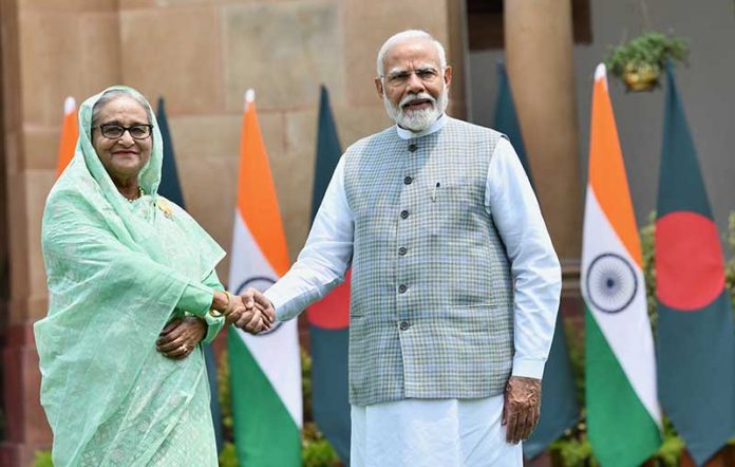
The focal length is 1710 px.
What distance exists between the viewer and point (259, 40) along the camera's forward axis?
30.0ft

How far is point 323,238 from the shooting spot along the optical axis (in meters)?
5.31

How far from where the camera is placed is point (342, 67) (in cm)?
911

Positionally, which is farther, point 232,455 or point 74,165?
point 232,455

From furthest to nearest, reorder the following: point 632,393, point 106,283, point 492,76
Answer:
point 492,76 > point 632,393 > point 106,283

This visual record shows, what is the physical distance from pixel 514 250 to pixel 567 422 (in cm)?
343

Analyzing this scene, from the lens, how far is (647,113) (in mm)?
11180

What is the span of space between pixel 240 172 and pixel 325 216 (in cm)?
324

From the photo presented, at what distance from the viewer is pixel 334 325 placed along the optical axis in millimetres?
8398

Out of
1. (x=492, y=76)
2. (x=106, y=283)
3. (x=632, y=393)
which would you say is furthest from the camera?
(x=492, y=76)

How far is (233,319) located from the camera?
17.0 feet

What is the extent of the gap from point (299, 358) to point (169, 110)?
1.70m

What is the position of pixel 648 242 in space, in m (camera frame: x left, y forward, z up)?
(-1.53, 9.27, -0.05)

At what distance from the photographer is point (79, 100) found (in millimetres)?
9320

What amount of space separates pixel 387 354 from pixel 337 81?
426 cm

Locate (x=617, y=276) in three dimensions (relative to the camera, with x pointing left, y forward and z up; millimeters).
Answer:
(-1186, 8125, -203)

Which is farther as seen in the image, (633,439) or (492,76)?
(492,76)

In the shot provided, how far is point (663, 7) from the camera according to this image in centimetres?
1101

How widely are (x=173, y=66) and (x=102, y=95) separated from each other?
4.08 metres

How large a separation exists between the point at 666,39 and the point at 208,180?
2788 mm

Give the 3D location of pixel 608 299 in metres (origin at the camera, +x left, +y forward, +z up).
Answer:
(-1.14, 8.10, -0.31)

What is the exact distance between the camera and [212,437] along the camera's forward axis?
5262 millimetres

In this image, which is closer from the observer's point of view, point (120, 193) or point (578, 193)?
point (120, 193)
